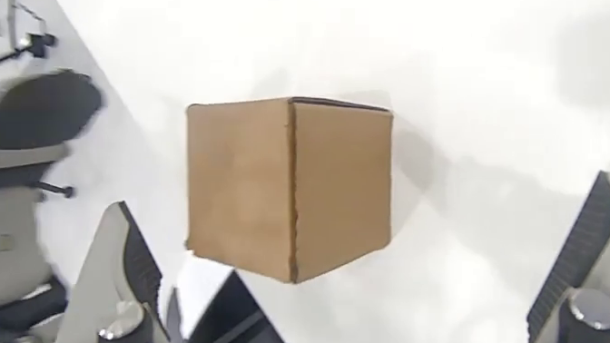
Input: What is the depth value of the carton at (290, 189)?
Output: 18.6 cm.
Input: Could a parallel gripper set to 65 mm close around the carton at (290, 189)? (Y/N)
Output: N.
